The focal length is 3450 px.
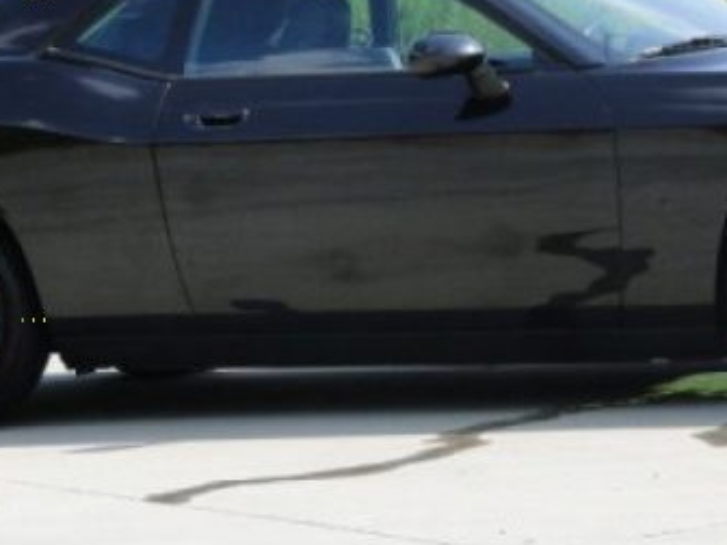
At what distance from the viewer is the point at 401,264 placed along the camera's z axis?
10291 millimetres

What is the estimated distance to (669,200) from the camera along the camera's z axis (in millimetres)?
10032

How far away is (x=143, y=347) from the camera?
418 inches

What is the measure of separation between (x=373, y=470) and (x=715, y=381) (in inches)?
70.4

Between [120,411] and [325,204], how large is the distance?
123cm

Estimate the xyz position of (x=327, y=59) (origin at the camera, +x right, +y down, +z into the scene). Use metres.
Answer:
(-0.11, -0.65, 10.53)

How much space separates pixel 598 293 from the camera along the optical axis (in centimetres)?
1011

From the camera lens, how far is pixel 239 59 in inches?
418

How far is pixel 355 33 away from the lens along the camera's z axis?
10.5 metres

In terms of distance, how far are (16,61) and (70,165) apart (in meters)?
0.45

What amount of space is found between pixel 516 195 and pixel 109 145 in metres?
1.31

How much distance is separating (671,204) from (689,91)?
1.09 feet

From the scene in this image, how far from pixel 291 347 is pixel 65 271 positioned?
75 cm

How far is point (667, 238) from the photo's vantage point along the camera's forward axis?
10.0 m

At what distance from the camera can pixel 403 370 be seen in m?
11.8

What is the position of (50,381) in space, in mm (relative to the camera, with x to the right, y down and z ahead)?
(-1097, 383, 12151)

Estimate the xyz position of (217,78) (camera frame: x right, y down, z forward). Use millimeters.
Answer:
(-448, -594, 10592)

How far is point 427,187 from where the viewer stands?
10.2 metres
